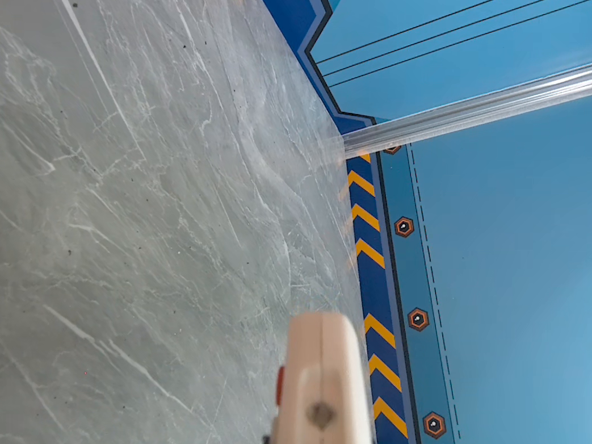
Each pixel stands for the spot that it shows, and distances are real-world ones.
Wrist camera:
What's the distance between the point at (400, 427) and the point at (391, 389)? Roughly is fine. roughly 7 cm
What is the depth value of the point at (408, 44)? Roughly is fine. roughly 69 cm
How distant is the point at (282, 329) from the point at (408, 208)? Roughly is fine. roughly 56 cm
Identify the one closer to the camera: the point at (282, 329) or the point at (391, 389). the point at (282, 329)
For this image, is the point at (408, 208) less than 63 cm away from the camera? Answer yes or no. no
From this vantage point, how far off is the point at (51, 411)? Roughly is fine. roughly 18 cm
